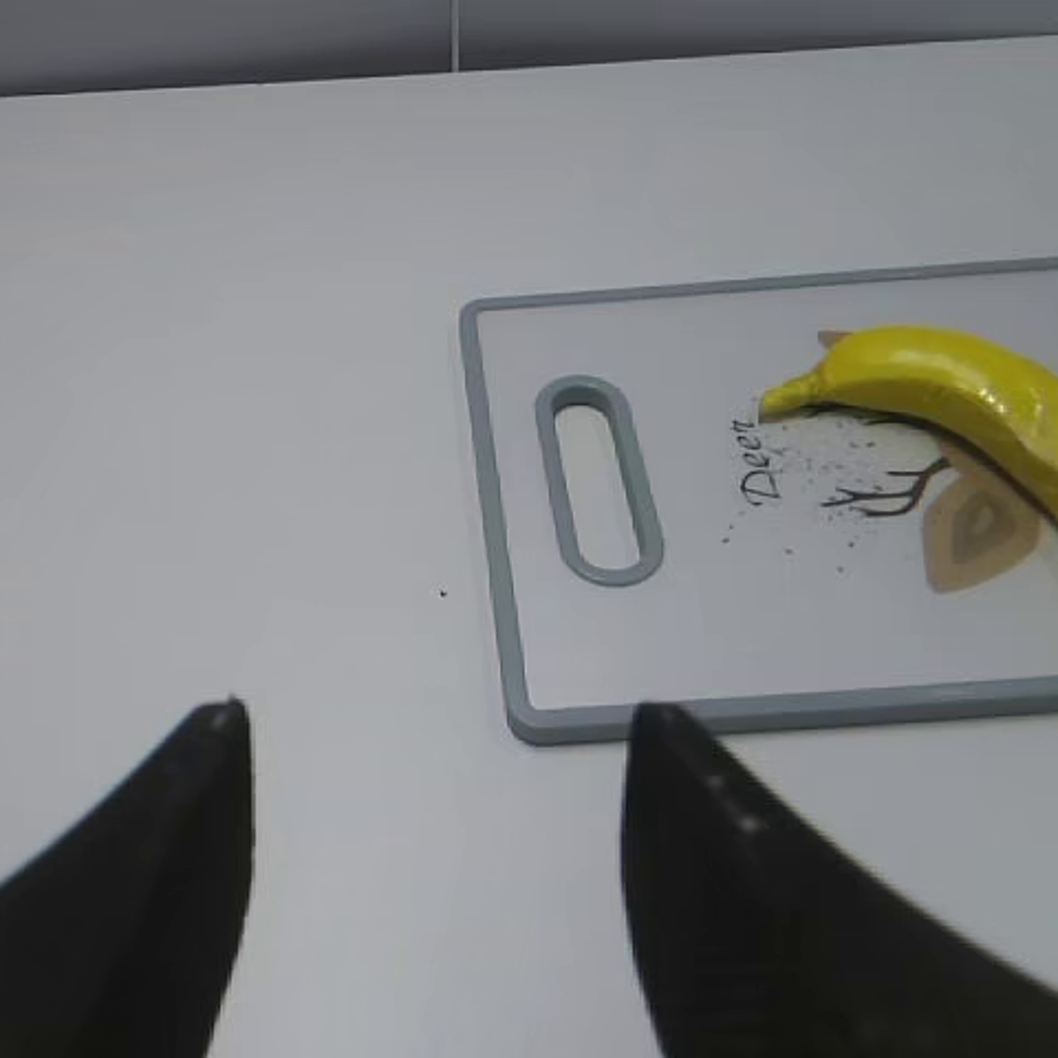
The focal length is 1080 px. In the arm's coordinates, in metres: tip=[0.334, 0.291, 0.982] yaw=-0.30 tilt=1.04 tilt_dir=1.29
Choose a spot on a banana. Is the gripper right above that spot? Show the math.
Banana: at (953, 380)
Going straight down, the gripper lands: below the image
Error right in the image ≈ 0.203 m
Error up in the image ≈ 0.262 m
Image right, in the arm's axes = (cos(yaw), sin(yaw)) = (cos(-0.30), sin(-0.30)) = (0.955, -0.296)
Image up, in the arm's axes = (-sin(yaw), cos(yaw)) = (0.296, 0.955)
Move = error right × image right + error up × image up = 0.203 × (0.955, -0.296) + 0.262 × (0.296, 0.955) = (0.271, 0.190) m
Goal = tip + move = (0.334, 0.291) + (0.271, 0.190) = (0.605, 0.481) m
Length of the move = √(0.271² + 0.190²) = 0.331 m
Lined up (within 0.02 m)? 0.331 ≥ 0.02, so no
